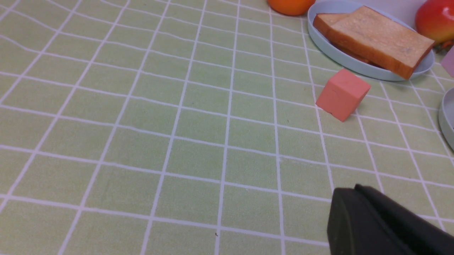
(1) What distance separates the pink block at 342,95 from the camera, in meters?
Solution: 0.330 meters
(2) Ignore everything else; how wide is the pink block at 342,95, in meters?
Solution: 0.039 meters
